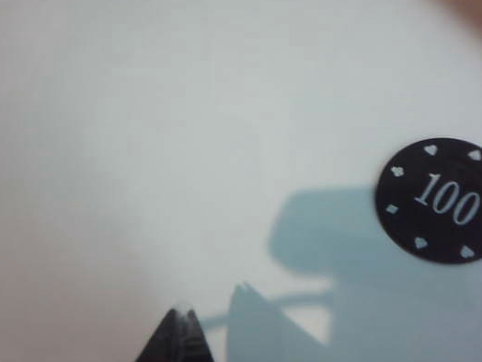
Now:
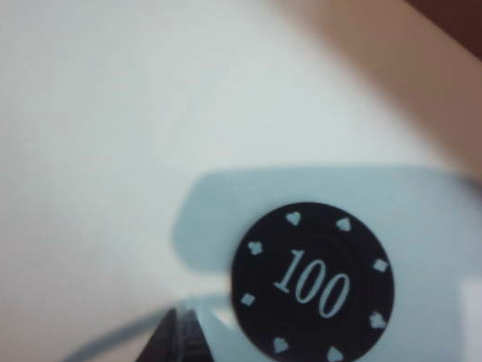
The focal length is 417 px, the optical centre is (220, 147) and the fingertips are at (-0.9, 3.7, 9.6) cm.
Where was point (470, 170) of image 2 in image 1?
out of view
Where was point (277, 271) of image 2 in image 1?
[417, 189]
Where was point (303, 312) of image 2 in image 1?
[439, 220]
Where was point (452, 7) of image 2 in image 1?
out of view
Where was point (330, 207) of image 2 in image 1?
[462, 142]
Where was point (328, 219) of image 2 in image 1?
[461, 151]
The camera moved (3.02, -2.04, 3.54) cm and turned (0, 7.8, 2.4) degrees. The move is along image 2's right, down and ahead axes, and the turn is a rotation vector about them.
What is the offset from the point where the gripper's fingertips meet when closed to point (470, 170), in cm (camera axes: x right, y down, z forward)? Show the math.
In image 1: out of view, so can't triangulate
Depth: about 10.7 cm
Right of the camera = (x - centre x) * depth / focal length = (470 - 220) * 10.7 / 417 = 6.4 cm
Down from the camera = (y - centre y) * depth / focal length = (170 - 147) * 10.7 / 417 = 0.6 cm
Offset = (right, down, depth) - fingertips = (6.4, 0.6, 10.7) - (-0.9, 3.7, 9.6) = (7.3, -3.1, 1.1) cm
If I closed now, would that point be between the fingertips? no
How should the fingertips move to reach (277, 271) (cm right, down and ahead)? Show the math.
In image 1: (417, 189)
Lens distortion: small
With the camera's turn undone = (417, 189) rotated by (0, -7.8, -2.4) degrees = (353, 180)
Disparity in y = 180 - 271 = -91 px
Pixels from centre = 180 - 147 = 33 px
Depth = (focal length * move down - pixels from centre * move ahead) / disparity = (417 * (-2.04) - 33 * 3.54) / (-91) = (-850.68 - 116.82) / (-91) = -967.5 / (-91) = 10.6 cm
Right of the camera = (x - centre x) * depth / focal length = (277 - 220) * 10.6 / 417 = 1.4 cm
Down from the camera = (y - centre y) * depth / focal length = (271 - 147) * 10.6 / 417 = 3.2 cm
Offset = (right, down, depth) - fingertips = (1.4, 3.2, 10.6) - (-0.9, 3.7, 9.6) = (2.3, -0.5, 1.0) cm
If I closed now, would that point be between the fingertips? maybe
